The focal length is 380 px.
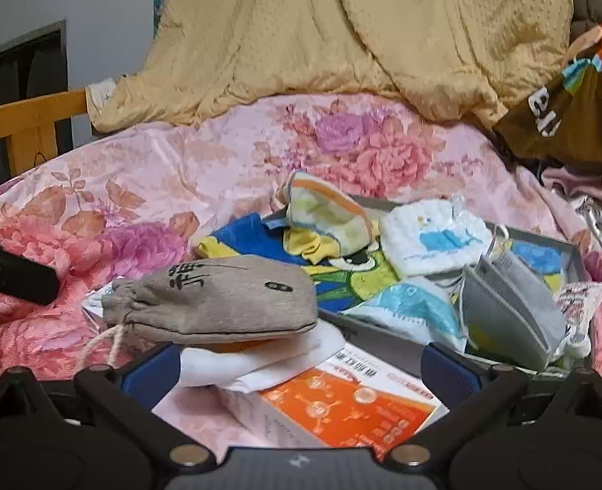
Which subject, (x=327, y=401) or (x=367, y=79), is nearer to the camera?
(x=327, y=401)

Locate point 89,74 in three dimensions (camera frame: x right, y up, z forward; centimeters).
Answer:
(-87.8, 71.3, 127.8)

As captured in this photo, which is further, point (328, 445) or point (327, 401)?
point (327, 401)

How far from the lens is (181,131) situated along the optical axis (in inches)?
28.09

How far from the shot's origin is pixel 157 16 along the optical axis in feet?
3.674

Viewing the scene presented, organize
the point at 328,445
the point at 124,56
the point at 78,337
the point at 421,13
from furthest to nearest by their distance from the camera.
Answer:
the point at 124,56
the point at 421,13
the point at 78,337
the point at 328,445

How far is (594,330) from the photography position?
21.8 centimetres

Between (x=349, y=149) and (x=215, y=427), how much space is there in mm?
565

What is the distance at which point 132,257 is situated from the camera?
0.377 meters

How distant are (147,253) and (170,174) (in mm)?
203

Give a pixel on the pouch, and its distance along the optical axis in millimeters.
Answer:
(214, 299), 195 millimeters

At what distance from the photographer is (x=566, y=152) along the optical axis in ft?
1.573

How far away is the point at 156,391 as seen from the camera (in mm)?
106

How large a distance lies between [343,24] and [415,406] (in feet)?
3.029

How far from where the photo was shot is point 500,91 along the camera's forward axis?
2.155ft

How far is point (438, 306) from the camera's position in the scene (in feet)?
0.816

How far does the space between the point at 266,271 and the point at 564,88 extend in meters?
0.677

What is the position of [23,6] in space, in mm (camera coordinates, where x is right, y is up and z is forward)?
(-1325, 1153, 1156)

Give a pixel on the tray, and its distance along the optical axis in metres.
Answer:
(571, 257), 0.357 metres
